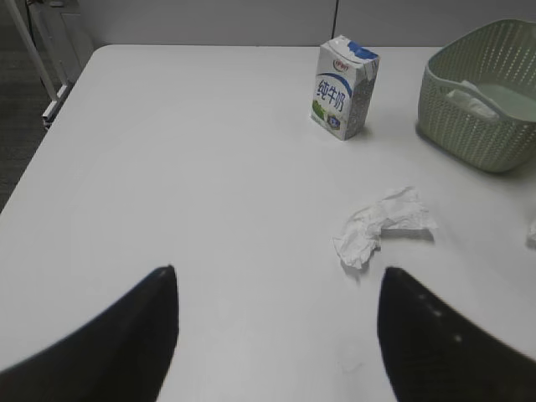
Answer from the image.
Prompt: How much space is there between your fingertips and the white waste paper wad near (399,211)? Answer in a sentence.
Response: Measured from the fingertips, the white waste paper wad near (399,211) is 33.5 cm away.

